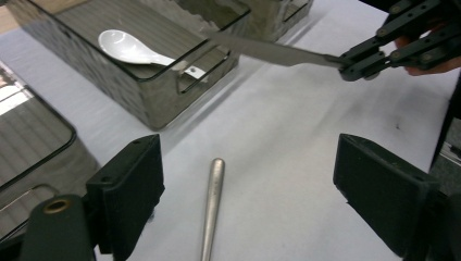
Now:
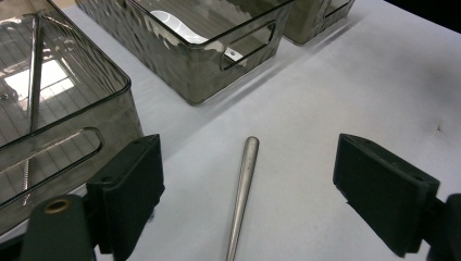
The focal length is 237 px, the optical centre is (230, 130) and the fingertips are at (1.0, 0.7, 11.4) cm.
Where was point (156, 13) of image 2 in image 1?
[107, 35]
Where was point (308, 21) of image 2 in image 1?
[267, 28]
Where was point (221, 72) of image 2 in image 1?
[179, 96]
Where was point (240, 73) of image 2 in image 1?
[202, 90]
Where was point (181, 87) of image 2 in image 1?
[140, 114]
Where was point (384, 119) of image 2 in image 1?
[347, 123]
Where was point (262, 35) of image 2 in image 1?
[222, 49]
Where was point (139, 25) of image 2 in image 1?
[87, 55]
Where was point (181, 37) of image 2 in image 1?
[129, 72]
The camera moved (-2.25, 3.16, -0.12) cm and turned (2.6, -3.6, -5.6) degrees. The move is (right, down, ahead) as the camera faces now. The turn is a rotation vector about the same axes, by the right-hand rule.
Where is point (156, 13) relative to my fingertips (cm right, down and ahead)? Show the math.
Same point in image 1: (107, 35)
Lens distortion: small
Without the rotation = (107, 35) rotated by (-2.6, 3.6, 5.6) degrees = (136, 39)
Parallax in y = 39 - 13 = 26 px
Pixels from centre = 39 - 130 = -91 px
Depth = (focal length · move down - pixels from centre · move ahead) / parallax = (237 · 3.16 - (-91) · (-0.12)) / 26 = (748.92 - 10.92) / 26 = 738 / 26 = 28.4 cm
Right of the camera ≈ -9.0 cm
Down from the camera ≈ -14.2 cm
Offset = (right, down, depth) - fingertips = (-9.0, -14.2, 28.4) - (1.0, 0.7, 11.4) = (-10.0, -14.9, 17.0) cm
Would closing now pinch that exact spot? no
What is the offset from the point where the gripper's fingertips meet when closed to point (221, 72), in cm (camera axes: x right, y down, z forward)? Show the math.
Same point in image 1: (179, 96)
Lens distortion: small
Without the rotation = (179, 96) rotated by (-2.6, 3.6, 5.6) degrees = (198, 103)
Parallax in y = 103 - 72 = 31 px
Pixels from centre = 103 - 130 = -27 px
Depth = (focal length · move down - pixels from centre · move ahead) / parallax = (237 · 3.16 - (-27) · (-0.12)) / 31 = (748.92 - 3.24) / 31 = 745.68 / 31 = 24.1 cm
Right of the camera = (x - centre x) · depth / focal length = (221 - 230) · 24.1 / 237 = -0.9 cm
Down from the camera = (y - centre y) · depth / focal length = (72 - 130) · 24.1 / 237 = -5.9 cm
Offset = (right, down, depth) - fingertips = (-0.9, -5.9, 24.1) - (1.0, 0.7, 11.4) = (-1.9, -6.6, 12.7) cm
Would closing now pinch that exact spot? no
